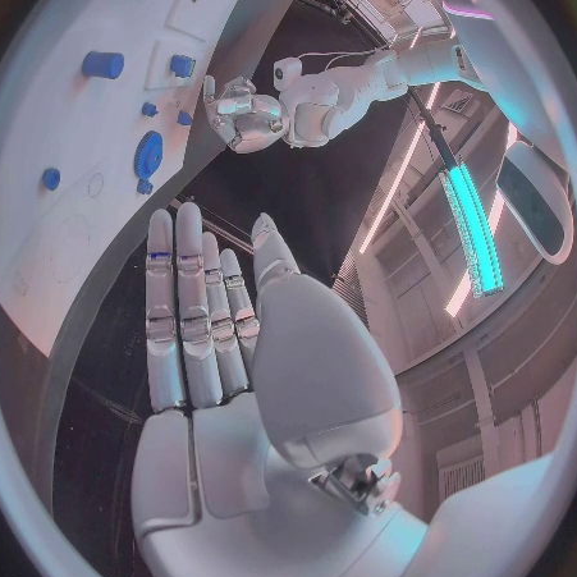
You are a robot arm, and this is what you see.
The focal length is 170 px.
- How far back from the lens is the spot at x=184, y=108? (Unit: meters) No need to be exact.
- about 0.21 m
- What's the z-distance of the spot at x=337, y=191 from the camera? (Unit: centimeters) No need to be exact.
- about 117 cm
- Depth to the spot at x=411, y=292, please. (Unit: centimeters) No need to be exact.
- about 248 cm
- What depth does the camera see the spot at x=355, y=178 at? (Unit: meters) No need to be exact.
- about 1.16 m
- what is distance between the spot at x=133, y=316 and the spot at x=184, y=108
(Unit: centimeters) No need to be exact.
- about 74 cm
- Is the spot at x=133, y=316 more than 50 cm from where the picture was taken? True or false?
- true
